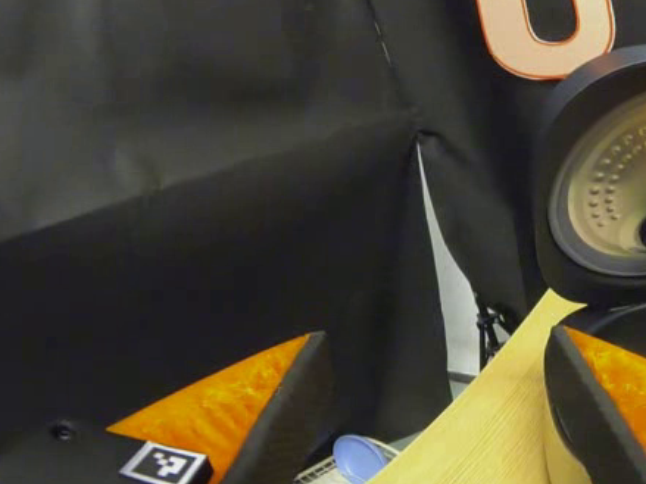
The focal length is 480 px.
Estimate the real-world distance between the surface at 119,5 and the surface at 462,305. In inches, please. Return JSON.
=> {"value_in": 46.2}
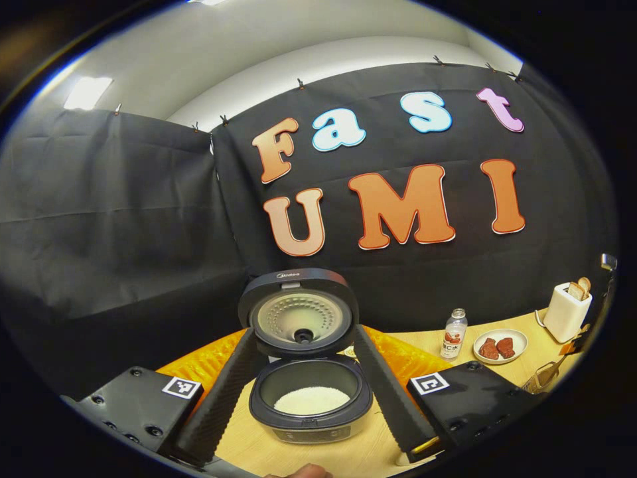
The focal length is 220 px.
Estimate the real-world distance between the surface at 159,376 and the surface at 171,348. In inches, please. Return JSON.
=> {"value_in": 33.7}
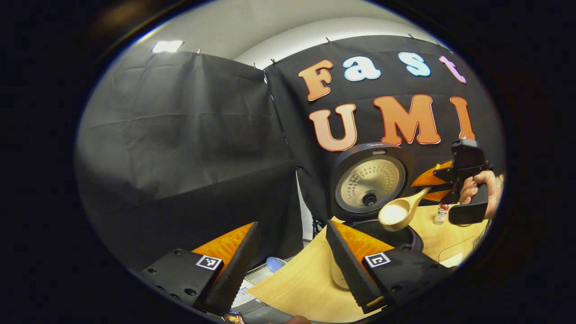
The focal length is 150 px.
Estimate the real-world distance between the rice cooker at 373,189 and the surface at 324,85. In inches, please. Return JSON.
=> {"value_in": 32.5}
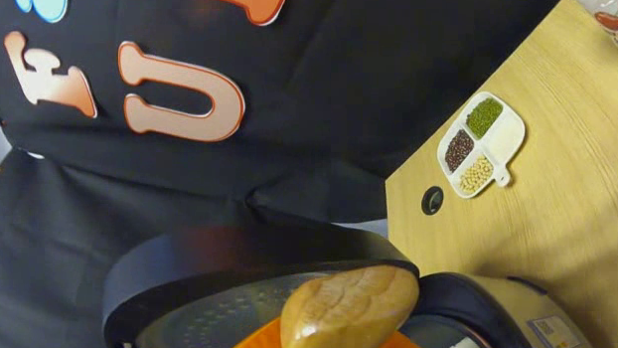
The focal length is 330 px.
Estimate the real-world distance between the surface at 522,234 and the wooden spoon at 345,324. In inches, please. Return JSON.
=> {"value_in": 14.0}
